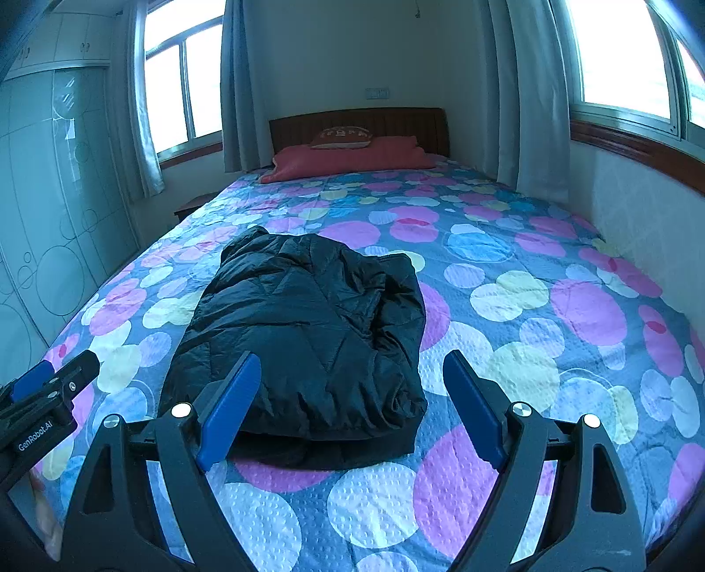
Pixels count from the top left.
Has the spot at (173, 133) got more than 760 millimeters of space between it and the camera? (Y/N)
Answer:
Y
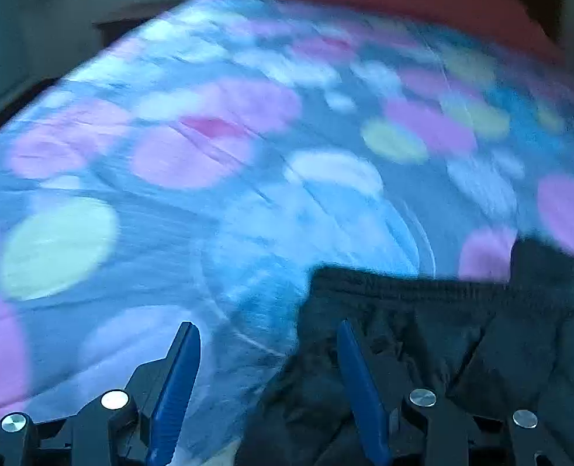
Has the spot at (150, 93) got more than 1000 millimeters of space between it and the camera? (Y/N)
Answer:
N
